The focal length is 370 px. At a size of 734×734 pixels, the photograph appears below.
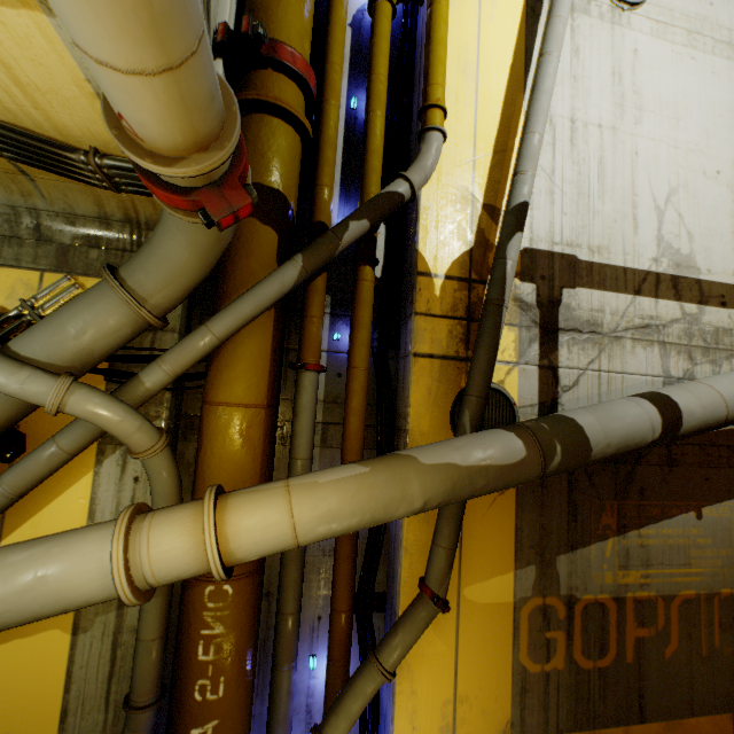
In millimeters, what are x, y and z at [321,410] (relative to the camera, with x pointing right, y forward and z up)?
(-528, 4281, -502)

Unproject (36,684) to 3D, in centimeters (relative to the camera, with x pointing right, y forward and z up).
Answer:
(-283, 314, -272)

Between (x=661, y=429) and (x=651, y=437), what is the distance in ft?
0.36

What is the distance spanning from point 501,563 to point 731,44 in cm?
827

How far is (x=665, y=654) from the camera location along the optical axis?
4.39 m

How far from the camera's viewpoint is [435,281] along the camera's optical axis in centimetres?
423

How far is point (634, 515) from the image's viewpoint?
14.7 feet

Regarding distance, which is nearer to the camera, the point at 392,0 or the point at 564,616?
the point at 564,616

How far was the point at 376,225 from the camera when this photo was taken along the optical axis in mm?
3854

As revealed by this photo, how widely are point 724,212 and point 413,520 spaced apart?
6.11 metres

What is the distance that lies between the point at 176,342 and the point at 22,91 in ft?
6.57

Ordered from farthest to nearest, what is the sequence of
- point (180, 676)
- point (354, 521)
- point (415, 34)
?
point (415, 34) > point (180, 676) > point (354, 521)

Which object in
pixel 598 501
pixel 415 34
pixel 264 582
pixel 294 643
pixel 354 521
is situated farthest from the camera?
pixel 415 34

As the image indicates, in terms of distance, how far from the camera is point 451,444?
2.96 m

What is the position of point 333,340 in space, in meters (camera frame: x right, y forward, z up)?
(-0.40, 4.37, 0.32)

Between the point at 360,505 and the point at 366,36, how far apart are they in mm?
5783

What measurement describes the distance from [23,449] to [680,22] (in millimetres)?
9701

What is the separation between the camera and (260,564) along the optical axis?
3541mm

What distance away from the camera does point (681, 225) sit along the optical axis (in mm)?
5043

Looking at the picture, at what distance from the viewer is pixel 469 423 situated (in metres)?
3.69

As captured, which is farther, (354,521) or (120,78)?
(354,521)

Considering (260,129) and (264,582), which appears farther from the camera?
(264,582)

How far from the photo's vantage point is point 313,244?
11.7ft
